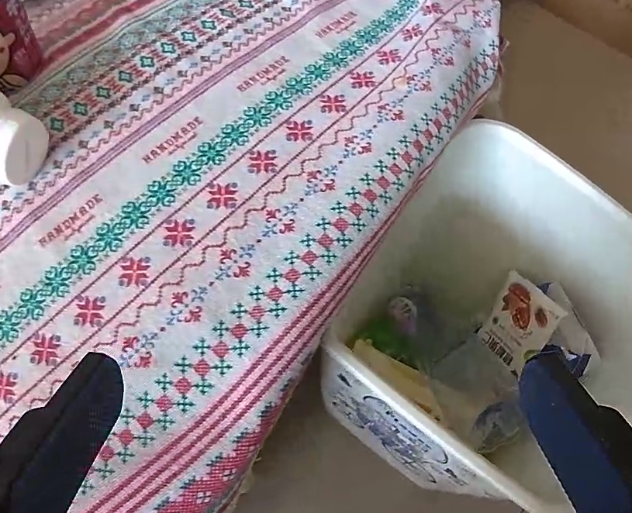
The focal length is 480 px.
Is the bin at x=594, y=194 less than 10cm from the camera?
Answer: no
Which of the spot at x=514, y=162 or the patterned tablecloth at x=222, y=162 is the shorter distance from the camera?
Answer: The nearer to the camera, of the spot at x=514, y=162 and the patterned tablecloth at x=222, y=162, is the patterned tablecloth at x=222, y=162.
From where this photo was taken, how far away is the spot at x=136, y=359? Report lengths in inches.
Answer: Looking through the camera, the spot at x=136, y=359 is about 7.2in away.
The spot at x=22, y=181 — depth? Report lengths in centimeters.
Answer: The spot at x=22, y=181 lies at roughly 21.6cm from the camera.
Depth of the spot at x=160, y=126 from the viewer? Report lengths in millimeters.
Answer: The camera sees the spot at x=160, y=126 at a depth of 244mm.
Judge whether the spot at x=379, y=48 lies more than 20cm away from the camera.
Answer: yes
